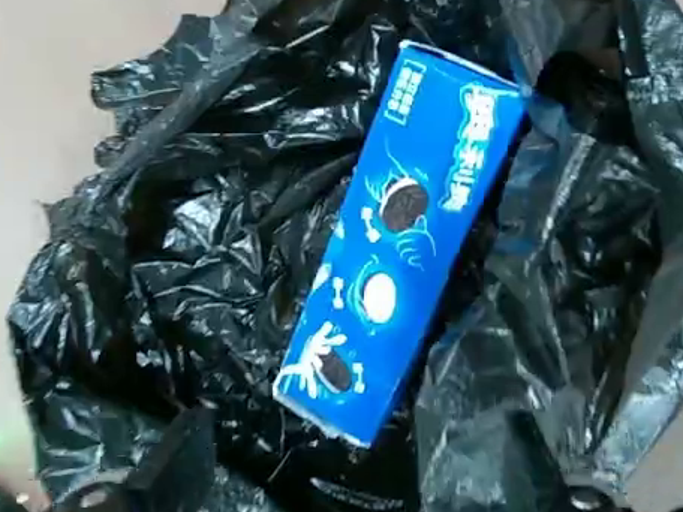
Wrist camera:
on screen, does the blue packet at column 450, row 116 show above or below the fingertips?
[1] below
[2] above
[2] above

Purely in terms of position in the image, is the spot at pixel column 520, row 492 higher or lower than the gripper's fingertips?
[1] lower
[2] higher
[1] lower

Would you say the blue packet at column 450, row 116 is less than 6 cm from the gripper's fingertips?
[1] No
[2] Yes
[1] No

